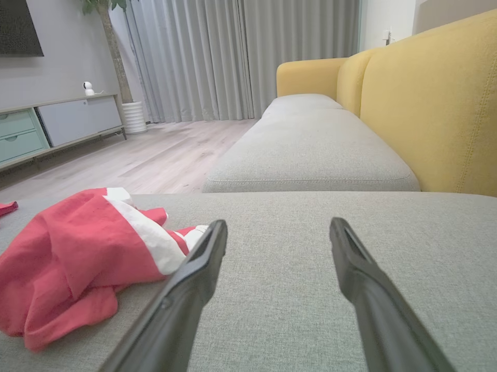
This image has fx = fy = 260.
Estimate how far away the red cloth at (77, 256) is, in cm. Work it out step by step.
Physical size: about 10.7 cm
Opposite edges: (44, 210), (116, 310)
Apparent size = sqrt((116 - 44)^2 + (310 - 210)^2) = 123 px
Depth = focal length * physical size / apparent size = 260 * 10.7 / 123 = 22.6 cm
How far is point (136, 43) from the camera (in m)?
3.364
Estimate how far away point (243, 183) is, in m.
0.631
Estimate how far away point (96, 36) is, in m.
2.773
